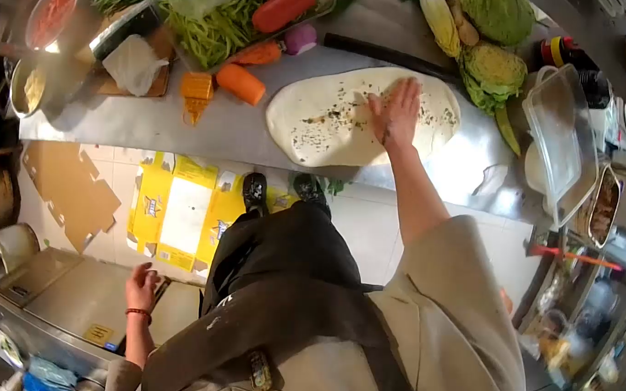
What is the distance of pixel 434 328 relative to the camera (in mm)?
198

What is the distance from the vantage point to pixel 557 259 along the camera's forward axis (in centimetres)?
175.9

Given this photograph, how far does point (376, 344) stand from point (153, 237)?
1607mm

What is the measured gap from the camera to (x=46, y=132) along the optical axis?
0.487 meters

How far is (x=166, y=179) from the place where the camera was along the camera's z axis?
1.378 meters

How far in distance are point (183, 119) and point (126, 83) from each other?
5.90 inches

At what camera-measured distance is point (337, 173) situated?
0.590 m

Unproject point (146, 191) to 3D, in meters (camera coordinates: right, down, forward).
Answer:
(-0.933, -0.037, 1.390)

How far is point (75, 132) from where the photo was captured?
0.504 metres

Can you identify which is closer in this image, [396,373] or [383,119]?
[396,373]

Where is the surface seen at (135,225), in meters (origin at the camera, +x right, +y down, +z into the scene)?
(-1.060, 0.165, 1.444)

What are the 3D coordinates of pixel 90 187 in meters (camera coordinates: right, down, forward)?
(-1.368, -0.076, 1.345)

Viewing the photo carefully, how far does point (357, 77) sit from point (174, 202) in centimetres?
124.3

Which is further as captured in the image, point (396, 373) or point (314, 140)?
point (314, 140)

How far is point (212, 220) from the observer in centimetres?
146.4

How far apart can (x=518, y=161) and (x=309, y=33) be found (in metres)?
0.647

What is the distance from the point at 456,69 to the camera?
1.819ft

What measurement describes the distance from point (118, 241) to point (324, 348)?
70.61 inches

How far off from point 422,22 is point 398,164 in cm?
36.7

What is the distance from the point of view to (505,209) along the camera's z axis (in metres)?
0.667
